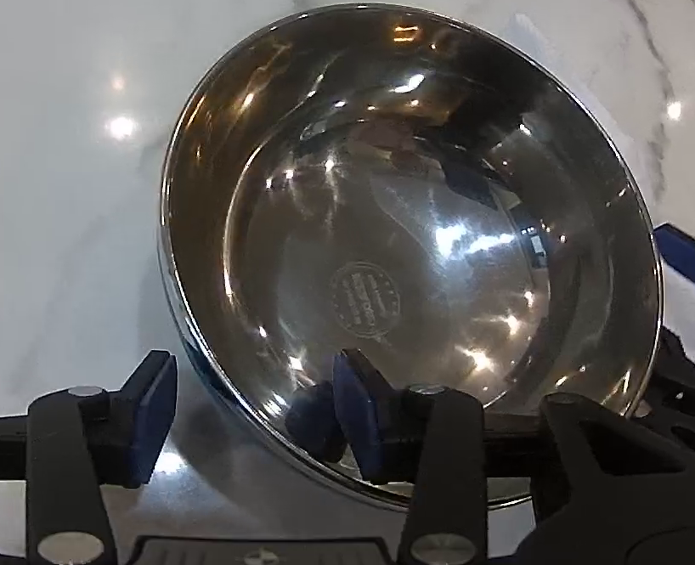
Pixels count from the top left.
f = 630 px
distance between the spot at pixel (53, 198) and the steel bowl at (406, 227): 114mm
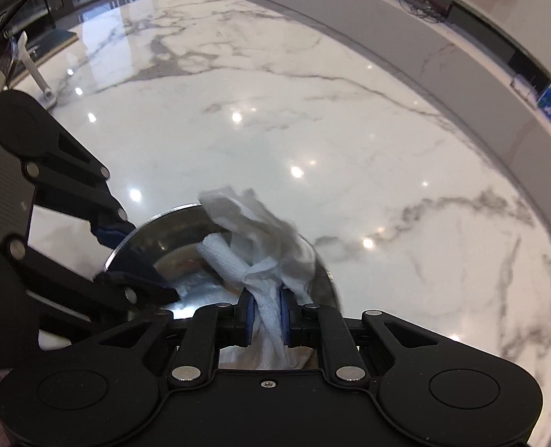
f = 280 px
distance between the spot at pixel (219, 77) and the spot at pixel (355, 121): 181mm
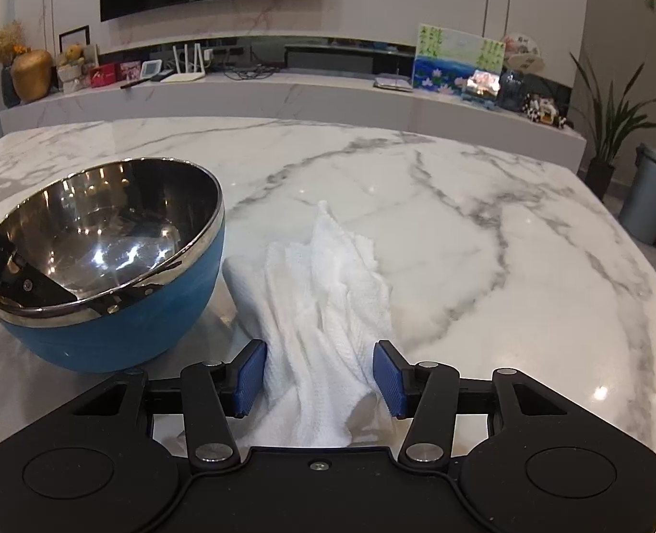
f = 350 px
distance between the spot at pixel (547, 289) and the spot at pixel (202, 273): 236mm
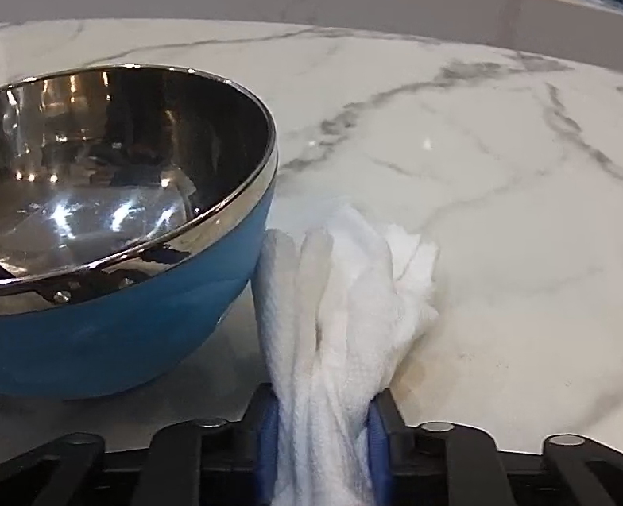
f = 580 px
distance between the bowl at (75, 327) and the marble table at (608, 216): 255mm
